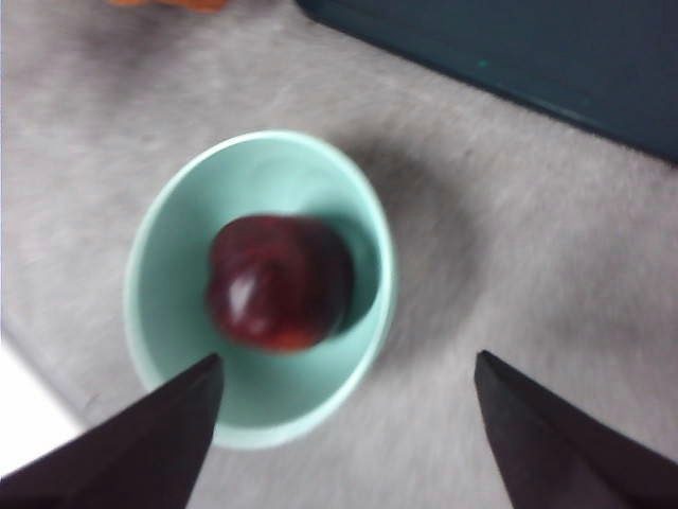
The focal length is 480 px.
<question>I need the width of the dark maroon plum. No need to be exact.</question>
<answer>6 cm.</answer>
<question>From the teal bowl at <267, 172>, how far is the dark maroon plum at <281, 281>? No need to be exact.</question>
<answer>6 cm.</answer>
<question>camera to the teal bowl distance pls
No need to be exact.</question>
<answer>22 cm.</answer>
